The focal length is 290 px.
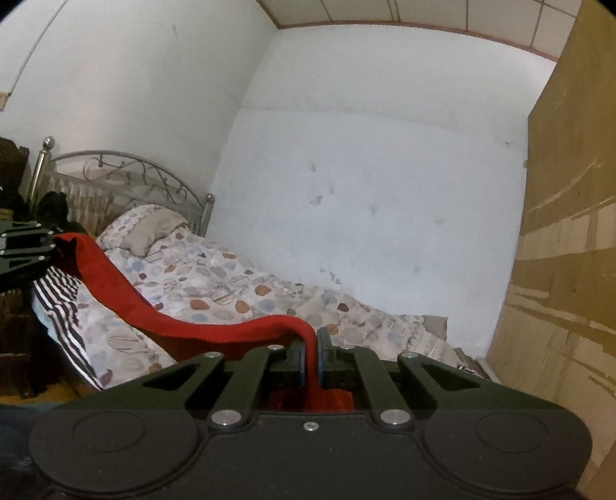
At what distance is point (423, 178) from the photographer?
175.3cm

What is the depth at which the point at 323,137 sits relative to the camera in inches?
79.71

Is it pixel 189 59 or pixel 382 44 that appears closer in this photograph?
pixel 189 59

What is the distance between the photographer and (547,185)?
1091 millimetres

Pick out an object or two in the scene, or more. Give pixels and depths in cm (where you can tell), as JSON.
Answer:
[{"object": "pillow", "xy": [149, 226], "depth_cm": 119.3}, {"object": "metal headboard", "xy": [127, 172], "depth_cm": 152.1}, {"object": "pebble-print cover", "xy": [238, 292], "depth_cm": 105.1}, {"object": "striped sheet", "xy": [61, 303]}, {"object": "red garment", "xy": [154, 312]}]

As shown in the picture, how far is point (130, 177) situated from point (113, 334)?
4.733 ft

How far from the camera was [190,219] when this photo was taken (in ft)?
7.204

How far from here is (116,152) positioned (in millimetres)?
1388

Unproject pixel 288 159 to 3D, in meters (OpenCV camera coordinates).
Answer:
(-0.173, -0.819, 2.116)

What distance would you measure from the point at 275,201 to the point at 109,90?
146.9 centimetres

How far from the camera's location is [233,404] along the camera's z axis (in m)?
0.062

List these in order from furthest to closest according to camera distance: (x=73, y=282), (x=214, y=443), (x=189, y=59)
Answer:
(x=189, y=59)
(x=73, y=282)
(x=214, y=443)

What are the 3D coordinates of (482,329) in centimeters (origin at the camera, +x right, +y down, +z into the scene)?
(108.2, 40.6, 155.5)

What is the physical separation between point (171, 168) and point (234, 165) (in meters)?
0.589

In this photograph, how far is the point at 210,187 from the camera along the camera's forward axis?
7.630 ft

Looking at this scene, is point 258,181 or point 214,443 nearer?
point 214,443

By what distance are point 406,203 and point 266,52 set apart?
2.125 meters

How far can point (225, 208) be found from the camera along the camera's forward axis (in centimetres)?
230.3
